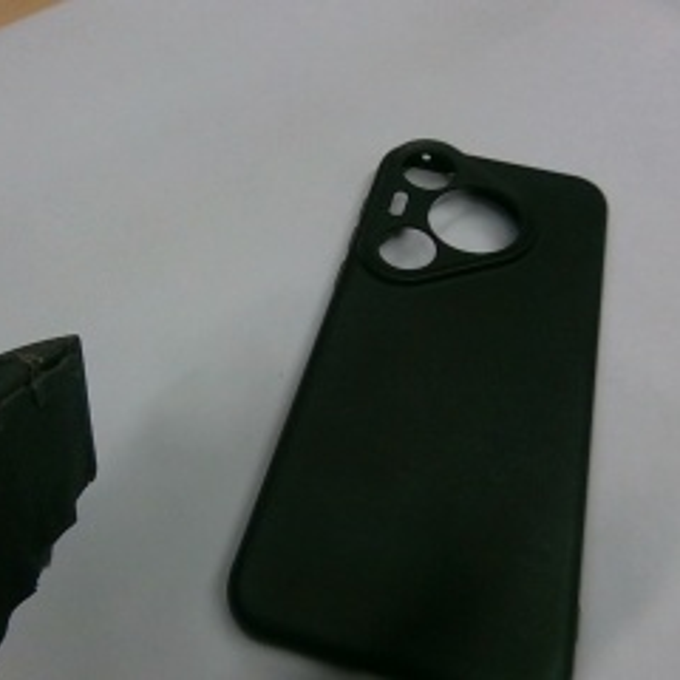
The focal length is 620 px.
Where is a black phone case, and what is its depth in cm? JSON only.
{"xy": [406, 570], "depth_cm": 14.1}
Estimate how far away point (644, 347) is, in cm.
18.4
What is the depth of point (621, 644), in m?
0.141
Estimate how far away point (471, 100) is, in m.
0.246
